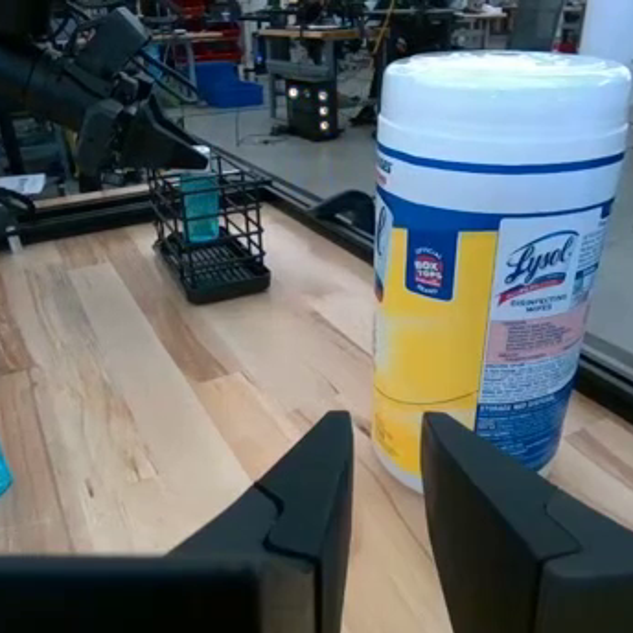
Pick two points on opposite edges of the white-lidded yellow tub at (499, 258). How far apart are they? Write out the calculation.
Real size ≈ 9.8 cm
Opposite edges: (374, 268), (596, 274)
Apparent size = sqrt((596 - 374)^2 + (274 - 268)^2) = 222 px
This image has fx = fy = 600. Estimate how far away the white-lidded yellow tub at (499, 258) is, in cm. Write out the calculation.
Distance from the camera = focal length * real size / apparent size = 600 * 9.8 / 222 = 26.5 cm
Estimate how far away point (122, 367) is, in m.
0.445
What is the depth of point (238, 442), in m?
0.366
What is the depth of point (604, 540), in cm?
6.0
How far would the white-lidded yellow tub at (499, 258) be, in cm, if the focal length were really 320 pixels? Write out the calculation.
Distance from the camera = focal length * real size / apparent size = 320 * 9.8 / 222 = 14.1 cm
